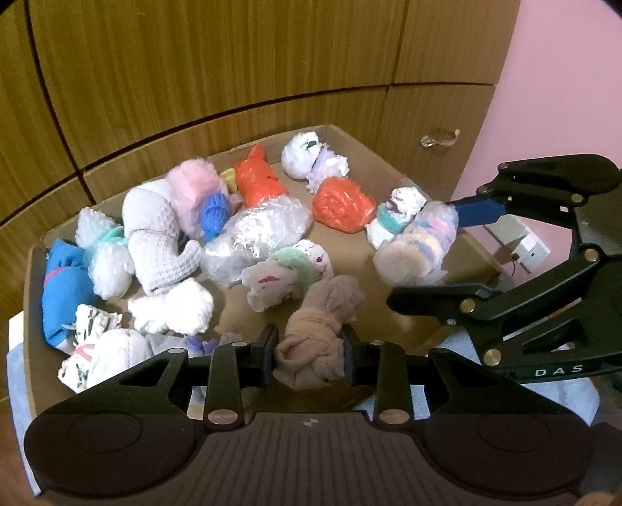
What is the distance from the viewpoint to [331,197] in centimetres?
23.6

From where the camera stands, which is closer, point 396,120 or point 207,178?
point 207,178

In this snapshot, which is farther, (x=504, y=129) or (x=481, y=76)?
(x=504, y=129)

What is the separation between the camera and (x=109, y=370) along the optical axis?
132 mm

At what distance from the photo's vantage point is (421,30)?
10.04 inches

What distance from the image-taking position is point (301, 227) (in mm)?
217

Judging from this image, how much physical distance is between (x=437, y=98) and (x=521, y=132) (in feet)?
0.79

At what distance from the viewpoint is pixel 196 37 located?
0.15 meters

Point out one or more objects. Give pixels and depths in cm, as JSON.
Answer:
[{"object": "wall socket", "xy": [520, 242], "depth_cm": 51.9}, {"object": "grey knitted sock", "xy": [155, 238], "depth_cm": 19.2}, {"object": "cardboard box", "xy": [369, 170], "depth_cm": 25.4}]

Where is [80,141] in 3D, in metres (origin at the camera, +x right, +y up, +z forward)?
(-0.178, 0.090, 0.154)

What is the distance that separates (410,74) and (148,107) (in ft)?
1.04

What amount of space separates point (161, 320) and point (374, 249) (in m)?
0.18

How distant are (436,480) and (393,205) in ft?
0.65

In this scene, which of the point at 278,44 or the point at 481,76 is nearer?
the point at 278,44

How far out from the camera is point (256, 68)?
0.674ft

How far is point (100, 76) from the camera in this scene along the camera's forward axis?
13.1 centimetres

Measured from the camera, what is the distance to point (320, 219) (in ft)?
0.81

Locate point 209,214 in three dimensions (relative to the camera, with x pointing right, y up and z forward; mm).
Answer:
(-81, 36, 218)
